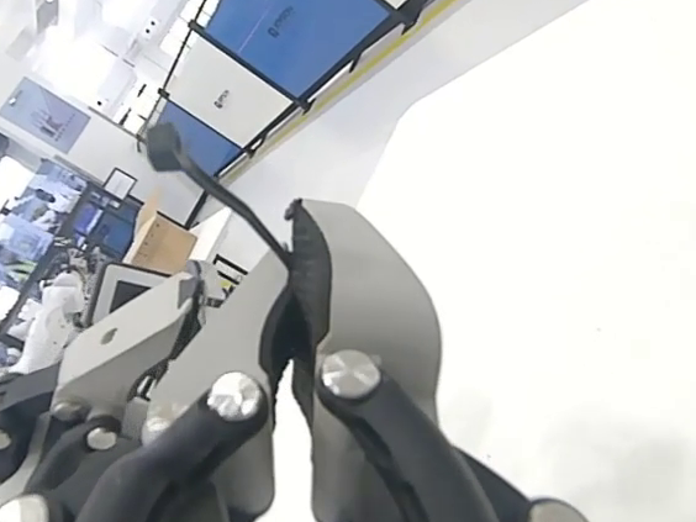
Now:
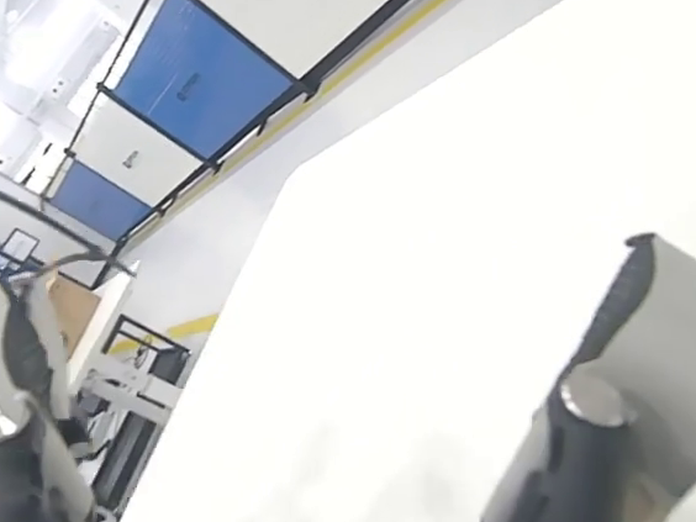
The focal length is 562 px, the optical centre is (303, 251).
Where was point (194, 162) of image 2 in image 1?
[284, 101]
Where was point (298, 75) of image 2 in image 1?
[396, 4]
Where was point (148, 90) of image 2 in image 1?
[239, 27]
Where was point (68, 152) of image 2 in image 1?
[162, 93]
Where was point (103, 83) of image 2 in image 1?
[194, 21]
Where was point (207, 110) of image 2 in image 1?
[300, 46]
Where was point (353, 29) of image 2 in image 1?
out of view
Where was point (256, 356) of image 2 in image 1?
hidden
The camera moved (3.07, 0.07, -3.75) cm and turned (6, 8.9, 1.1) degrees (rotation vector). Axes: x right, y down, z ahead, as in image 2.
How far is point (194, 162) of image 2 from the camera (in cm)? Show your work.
Match in image 1: (284, 101)
Lens distortion: small
Corrected for the turn = (284, 101) rotated by (-6, -8.9, -1.1) degrees = (194, 162)
Disparity in x = 194 - 194 = 0 px, too small to triangulate
Depth by eye ≈ 425.2 cm
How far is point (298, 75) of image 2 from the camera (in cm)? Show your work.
Match in image 1: (396, 4)
Lens distortion: small
Corrected for the turn = (396, 4) rotated by (-6, -8.9, -1.1) degrees = (302, 73)
Disparity in x = 302 - 298 = 4 px, too small to triangulate
Depth by eye ≈ 321.6 cm
